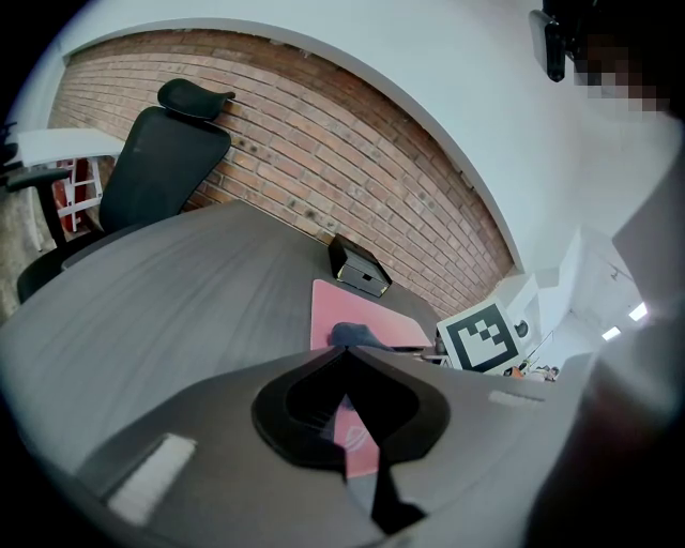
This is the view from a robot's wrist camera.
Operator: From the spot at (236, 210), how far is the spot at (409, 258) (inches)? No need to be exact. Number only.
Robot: 32
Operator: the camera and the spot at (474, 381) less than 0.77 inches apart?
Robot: no
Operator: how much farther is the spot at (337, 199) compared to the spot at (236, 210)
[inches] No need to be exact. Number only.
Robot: 7
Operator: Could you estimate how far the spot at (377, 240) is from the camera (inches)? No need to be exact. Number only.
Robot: 30
